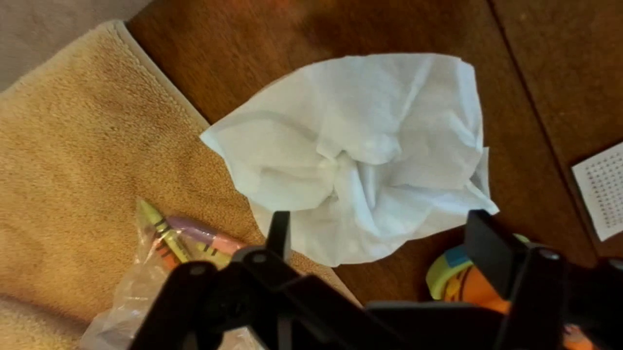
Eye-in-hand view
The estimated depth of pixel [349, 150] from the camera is 8.0in.
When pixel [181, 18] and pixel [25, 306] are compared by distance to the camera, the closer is pixel [181, 18].
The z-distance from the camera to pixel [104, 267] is 11.3in.
